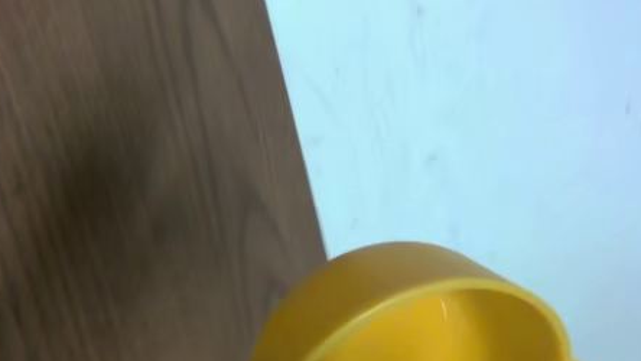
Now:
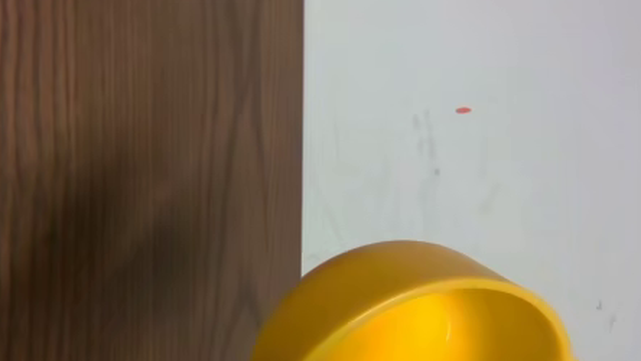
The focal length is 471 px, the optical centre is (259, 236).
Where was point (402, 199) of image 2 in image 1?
[391, 54]
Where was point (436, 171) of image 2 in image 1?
[421, 9]
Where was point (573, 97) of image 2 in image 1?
out of view
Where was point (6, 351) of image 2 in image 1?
[13, 310]
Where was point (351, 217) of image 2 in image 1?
[342, 89]
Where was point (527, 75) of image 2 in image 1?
out of view
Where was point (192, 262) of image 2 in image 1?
[183, 179]
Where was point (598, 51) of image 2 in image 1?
out of view
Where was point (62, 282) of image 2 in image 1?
[48, 230]
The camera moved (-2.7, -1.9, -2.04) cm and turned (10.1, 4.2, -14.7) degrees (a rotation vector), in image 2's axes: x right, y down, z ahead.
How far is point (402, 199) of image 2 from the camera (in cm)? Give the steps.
Same point in image 1: (391, 54)
Lens distortion: small
With the camera's turn undone = (391, 54) rotated by (-10.1, -4.2, 14.7) degrees = (379, 178)
Disparity in x = 379 - 402 = -23 px
Pixels from centre = 379 - 259 = 120 px
Depth = (focal length · move right - pixels from centre · move ahead) / disparity = (471 · (-2.7) - 120 · (-2.04)) / (-23) = (-1271.7 - (-244.8)) / (-23) = -1026.9 / (-23) = 44.6 cm
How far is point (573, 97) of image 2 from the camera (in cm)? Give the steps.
Same point in image 1: out of view, so can't triangulate
Depth by eye ≈ 36.4 cm
